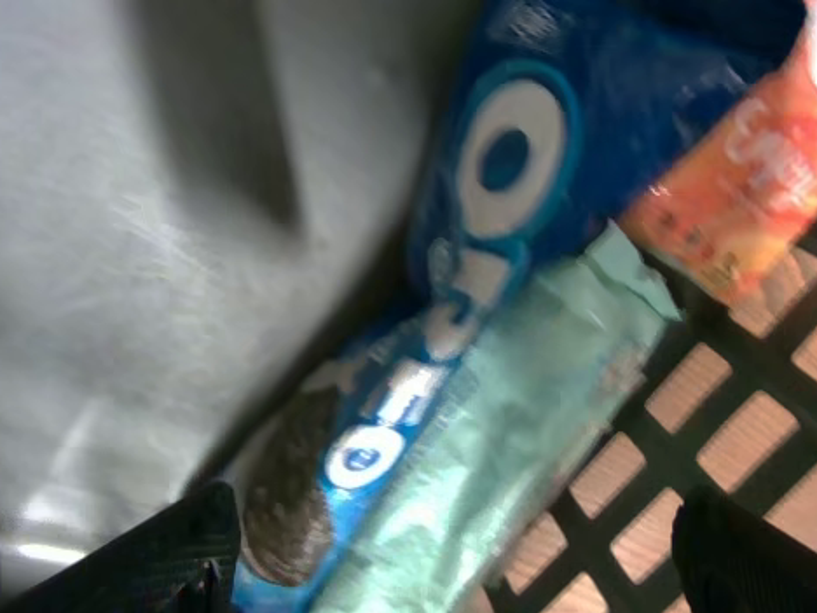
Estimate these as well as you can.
### How far across, left or right, is the pale green packet located at (500, 435) from the jaws? I need it in mm.
Right by 11 mm

### Euclidean distance, fingertips → the blue cookie packet located at (491, 175)?
A: 13 mm
B: 63 mm
C: 29 mm
B

### Does the orange tissue pack located at (763, 149) appear on the right-hand side relative to the gripper?
A: Yes
B: No
A

### How much approach distance remains between the fingertips and the orange tissue pack located at (763, 149)?
A: 30 mm
B: 236 mm
C: 118 mm
D: 59 mm
D

